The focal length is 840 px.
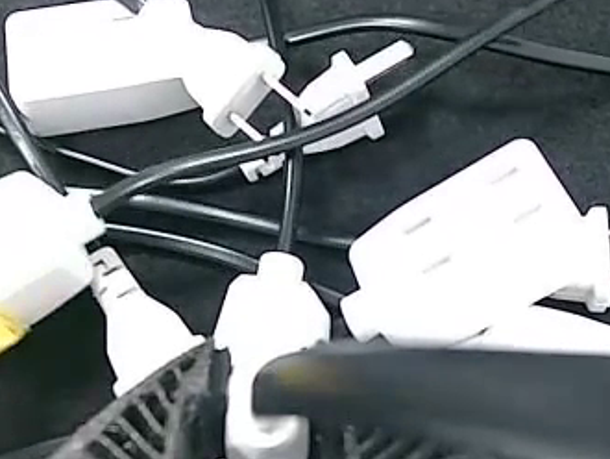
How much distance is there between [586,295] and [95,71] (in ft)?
0.437

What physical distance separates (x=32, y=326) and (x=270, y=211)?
0.065 meters

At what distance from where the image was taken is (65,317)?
208mm

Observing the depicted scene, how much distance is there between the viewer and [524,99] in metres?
0.229

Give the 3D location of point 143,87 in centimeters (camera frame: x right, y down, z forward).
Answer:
(-4.2, -3.6, 21.9)

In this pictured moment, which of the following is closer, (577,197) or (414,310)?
(414,310)

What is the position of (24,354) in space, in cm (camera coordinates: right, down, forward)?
(-6.8, 3.0, 20.4)

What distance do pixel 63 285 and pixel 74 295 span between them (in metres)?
0.020

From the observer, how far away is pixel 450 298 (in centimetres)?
17.9

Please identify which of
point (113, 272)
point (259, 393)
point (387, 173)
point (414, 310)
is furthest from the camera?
point (387, 173)

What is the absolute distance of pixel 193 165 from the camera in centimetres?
20.3

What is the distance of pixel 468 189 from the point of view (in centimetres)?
18.4

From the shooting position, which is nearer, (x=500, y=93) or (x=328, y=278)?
(x=328, y=278)

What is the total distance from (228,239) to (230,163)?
2.1 centimetres

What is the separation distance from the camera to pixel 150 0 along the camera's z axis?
0.227 m

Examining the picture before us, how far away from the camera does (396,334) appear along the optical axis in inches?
7.16

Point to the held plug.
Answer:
[268,311]

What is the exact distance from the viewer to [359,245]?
7.50 inches
